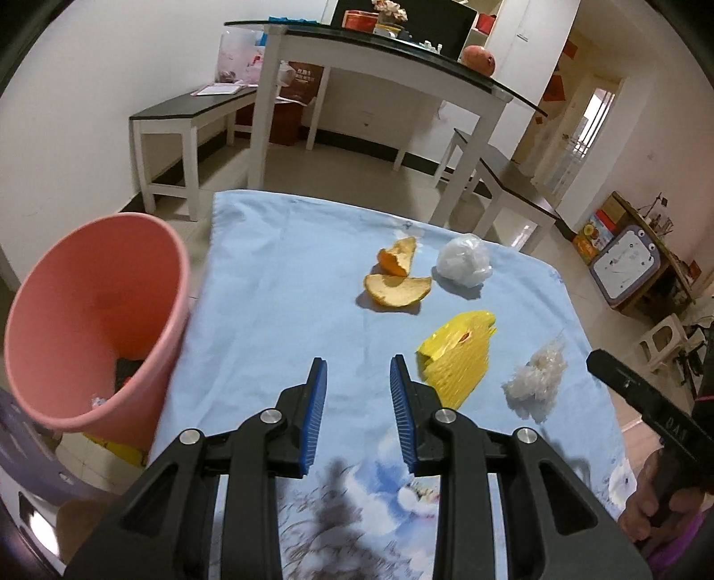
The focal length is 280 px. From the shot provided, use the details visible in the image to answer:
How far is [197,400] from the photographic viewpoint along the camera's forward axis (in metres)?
0.154

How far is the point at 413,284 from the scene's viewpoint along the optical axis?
0.278m

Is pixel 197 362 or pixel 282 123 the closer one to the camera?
pixel 197 362

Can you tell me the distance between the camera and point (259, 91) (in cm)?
54.0

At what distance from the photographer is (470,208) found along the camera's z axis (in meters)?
1.701

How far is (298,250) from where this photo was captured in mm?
278

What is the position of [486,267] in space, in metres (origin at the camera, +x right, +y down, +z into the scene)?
(0.148, -0.031, 0.293)

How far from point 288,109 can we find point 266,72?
3.513ft

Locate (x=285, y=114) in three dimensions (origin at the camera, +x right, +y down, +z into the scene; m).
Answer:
(-0.458, -1.117, 1.405)

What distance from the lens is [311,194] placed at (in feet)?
4.120

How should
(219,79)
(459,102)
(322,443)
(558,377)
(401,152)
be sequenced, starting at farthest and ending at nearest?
(401,152) > (219,79) > (459,102) > (558,377) > (322,443)

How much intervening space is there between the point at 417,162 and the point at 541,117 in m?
2.111

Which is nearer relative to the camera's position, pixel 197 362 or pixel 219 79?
pixel 197 362

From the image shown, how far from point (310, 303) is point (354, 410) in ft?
0.333

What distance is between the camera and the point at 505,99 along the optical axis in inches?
18.32

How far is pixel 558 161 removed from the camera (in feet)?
7.735

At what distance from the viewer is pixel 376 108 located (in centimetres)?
151.1

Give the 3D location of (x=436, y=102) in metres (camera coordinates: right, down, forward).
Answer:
(0.509, -1.259, 1.437)

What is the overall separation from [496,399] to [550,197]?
327.2cm

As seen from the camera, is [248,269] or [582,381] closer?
[248,269]

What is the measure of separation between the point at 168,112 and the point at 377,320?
3.264 feet

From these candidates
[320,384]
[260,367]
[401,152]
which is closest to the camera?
[320,384]

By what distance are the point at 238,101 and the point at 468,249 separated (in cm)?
113.4
